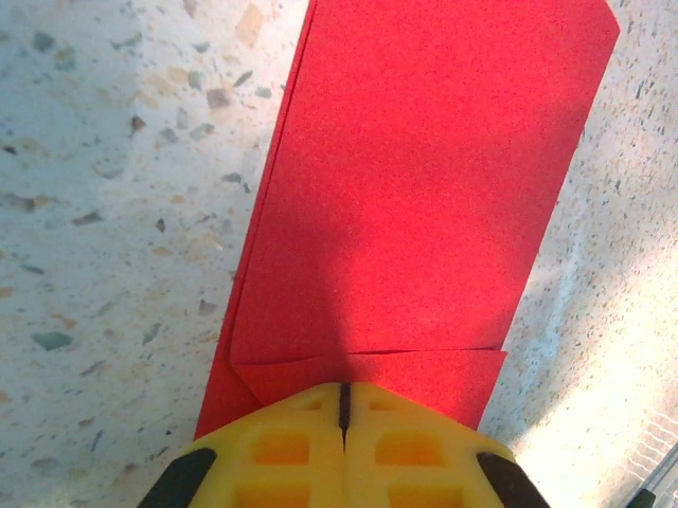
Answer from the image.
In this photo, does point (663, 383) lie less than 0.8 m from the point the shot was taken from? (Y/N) Y
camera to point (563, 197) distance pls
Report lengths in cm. roughly 12.8 cm
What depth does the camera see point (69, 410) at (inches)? roughly 2.4 in
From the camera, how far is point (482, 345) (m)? roughly 0.124 m
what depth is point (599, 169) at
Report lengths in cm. roughly 13.7 cm
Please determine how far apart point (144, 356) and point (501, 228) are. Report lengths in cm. roughly 9.2 cm
